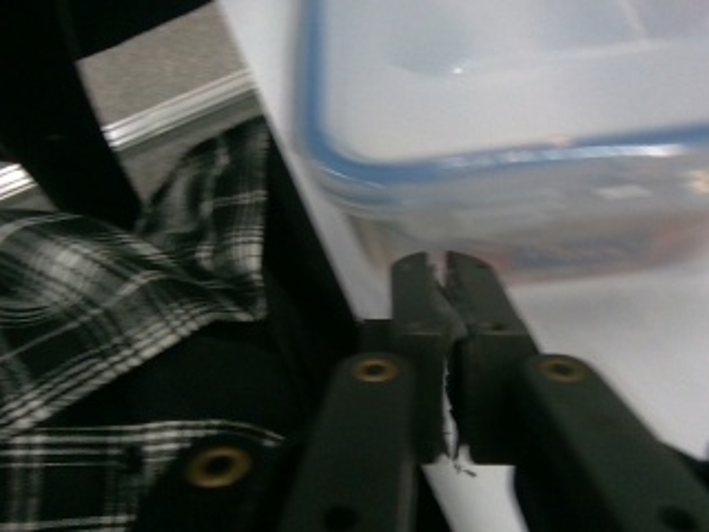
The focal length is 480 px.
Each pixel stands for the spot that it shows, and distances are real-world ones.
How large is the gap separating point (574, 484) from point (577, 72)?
0.587 feet

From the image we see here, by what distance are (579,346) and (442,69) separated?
0.413 ft

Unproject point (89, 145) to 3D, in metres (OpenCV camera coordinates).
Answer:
(-0.220, -0.101, 0.421)

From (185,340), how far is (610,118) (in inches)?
7.83

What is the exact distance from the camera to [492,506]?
123 mm

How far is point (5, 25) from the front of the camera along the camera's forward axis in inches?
13.06

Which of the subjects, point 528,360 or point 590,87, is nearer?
point 528,360

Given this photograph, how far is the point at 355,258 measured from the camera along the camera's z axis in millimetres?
165

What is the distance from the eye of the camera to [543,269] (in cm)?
14.7

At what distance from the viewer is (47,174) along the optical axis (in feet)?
1.38

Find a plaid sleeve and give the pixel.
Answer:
(94,333)

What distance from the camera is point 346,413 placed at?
6.3 centimetres

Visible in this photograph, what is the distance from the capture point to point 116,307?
0.748 ft

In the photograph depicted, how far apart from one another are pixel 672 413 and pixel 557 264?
0.171ft

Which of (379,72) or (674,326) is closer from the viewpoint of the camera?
(674,326)

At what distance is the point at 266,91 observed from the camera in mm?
211

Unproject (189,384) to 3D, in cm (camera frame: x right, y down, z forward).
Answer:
(-7.0, 5.1, 21.1)

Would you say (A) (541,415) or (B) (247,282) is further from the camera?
(B) (247,282)
